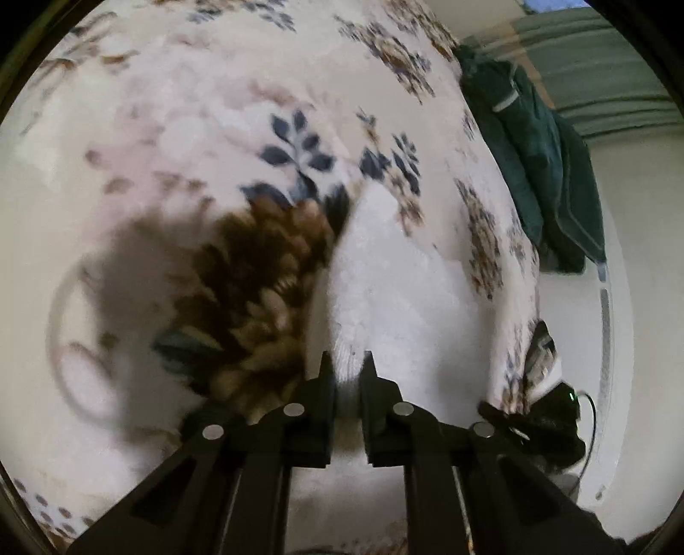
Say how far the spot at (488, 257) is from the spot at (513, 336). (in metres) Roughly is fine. 0.22 m
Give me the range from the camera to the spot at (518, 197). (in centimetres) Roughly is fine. 59 cm
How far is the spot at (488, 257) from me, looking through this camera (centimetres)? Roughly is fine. 43 cm
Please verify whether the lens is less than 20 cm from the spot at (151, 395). Yes
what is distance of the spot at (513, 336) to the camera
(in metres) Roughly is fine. 0.51 m
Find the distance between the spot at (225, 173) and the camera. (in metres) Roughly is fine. 0.14 m
